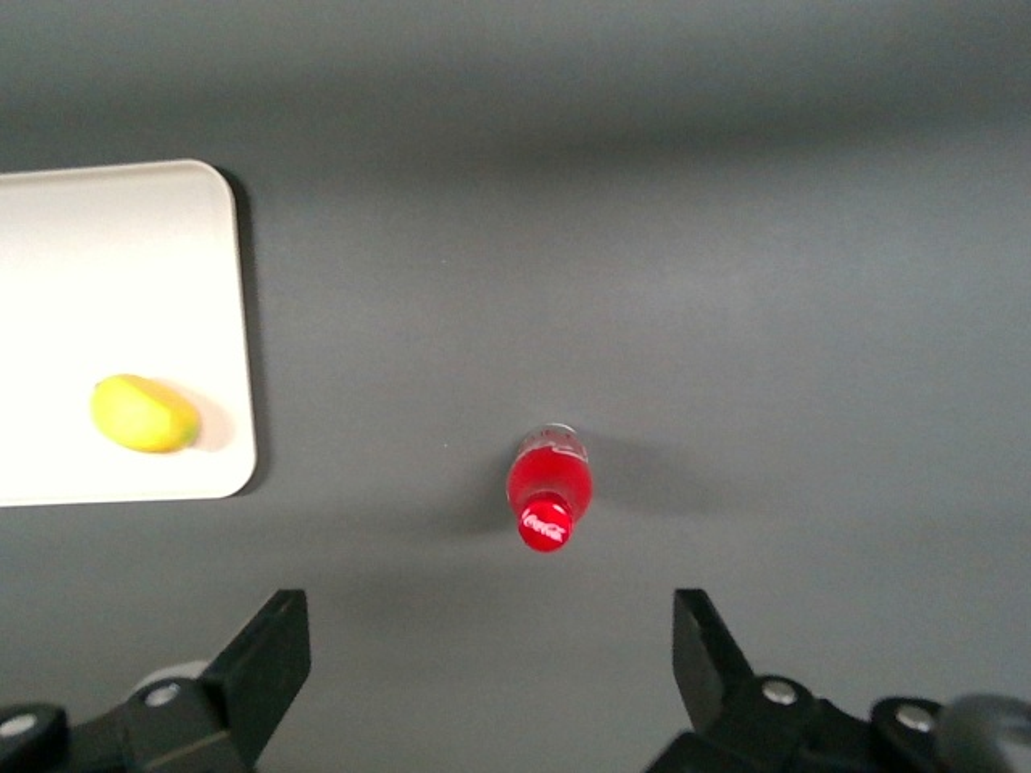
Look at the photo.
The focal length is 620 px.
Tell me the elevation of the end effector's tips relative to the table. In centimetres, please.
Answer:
32.4 cm.
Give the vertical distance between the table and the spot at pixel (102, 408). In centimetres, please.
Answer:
3.7 cm.
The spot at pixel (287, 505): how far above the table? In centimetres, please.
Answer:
0.0 cm.
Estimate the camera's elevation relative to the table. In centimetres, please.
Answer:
47.5 cm.
